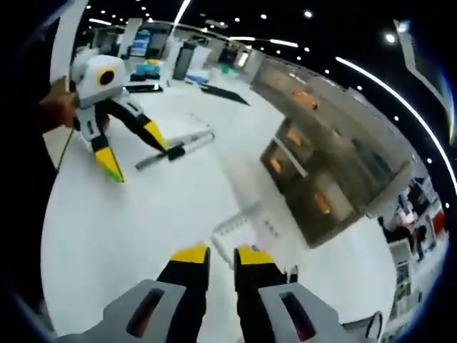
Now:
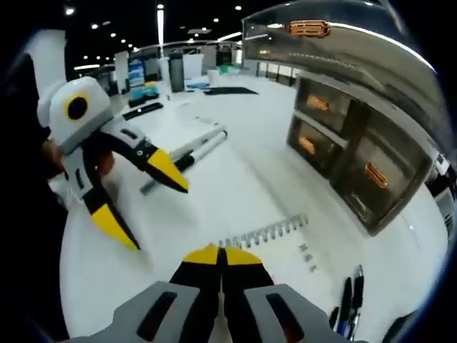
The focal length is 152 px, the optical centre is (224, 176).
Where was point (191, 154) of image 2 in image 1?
[181, 146]
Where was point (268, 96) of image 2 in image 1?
[257, 111]
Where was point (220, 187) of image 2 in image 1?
[201, 179]
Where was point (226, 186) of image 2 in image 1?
[206, 180]
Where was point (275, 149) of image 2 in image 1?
[249, 161]
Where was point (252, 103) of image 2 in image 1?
[241, 114]
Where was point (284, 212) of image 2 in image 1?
[245, 210]
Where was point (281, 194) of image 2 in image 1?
[246, 197]
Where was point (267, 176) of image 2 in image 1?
[238, 180]
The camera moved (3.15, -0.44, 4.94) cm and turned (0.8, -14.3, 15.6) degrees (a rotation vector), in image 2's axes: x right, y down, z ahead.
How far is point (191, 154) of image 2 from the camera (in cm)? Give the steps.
Same point in image 1: (181, 146)
Lens distortion: small
Corrected for the turn = (181, 146) rotated by (-0.8, 14.3, -15.6) degrees = (214, 157)
Disparity in x = 214 - 191 = 23 px
Pixels from centre = 214 - 224 = -10 px
Depth = (focal length · move right - pixels from centre · move ahead) / disparity = (152 · 3.15 - (-10) · 4.94) / 23 = (478.8 - (-49.4)) / 23 = 528.2 / 23 = 23.0 cm
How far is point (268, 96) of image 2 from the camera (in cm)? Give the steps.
Same point in image 1: (257, 111)
Lens distortion: too large to triangulate
Depth by eye ≈ 61.3 cm
